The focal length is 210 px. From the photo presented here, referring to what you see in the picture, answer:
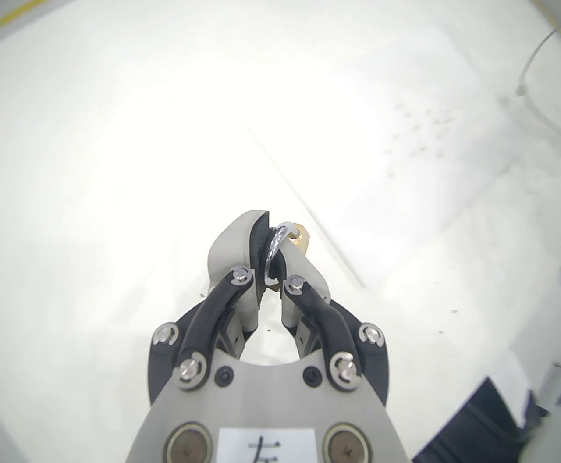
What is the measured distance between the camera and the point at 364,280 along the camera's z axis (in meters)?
0.20

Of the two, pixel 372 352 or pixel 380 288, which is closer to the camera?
pixel 372 352

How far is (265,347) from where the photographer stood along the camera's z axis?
0.598 feet

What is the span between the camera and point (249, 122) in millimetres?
201

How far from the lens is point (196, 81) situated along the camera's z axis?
20.0 cm

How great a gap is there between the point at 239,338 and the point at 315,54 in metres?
0.28

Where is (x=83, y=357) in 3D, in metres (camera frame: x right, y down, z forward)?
(-0.159, 0.105, 0.164)

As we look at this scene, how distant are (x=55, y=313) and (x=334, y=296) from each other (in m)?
0.24

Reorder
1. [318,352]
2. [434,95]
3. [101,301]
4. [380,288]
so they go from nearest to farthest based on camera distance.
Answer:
[318,352] → [101,301] → [380,288] → [434,95]

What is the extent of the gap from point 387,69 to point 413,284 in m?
0.24

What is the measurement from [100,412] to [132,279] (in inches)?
4.57

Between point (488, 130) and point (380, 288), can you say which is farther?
point (488, 130)

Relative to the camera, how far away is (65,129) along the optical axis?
0.595 ft

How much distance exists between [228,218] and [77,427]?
0.735 ft

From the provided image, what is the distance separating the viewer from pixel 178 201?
0.609ft

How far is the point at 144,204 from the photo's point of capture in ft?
0.60

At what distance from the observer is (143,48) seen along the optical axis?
19.9cm

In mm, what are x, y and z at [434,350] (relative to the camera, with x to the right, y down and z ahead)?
(165, 121, 203)

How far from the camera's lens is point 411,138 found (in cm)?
22.0

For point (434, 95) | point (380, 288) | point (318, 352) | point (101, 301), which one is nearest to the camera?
point (318, 352)

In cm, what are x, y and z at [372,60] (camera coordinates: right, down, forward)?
(11.3, -19.4, 22.5)

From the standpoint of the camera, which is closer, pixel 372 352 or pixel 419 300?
pixel 372 352

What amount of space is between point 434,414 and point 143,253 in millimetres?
328
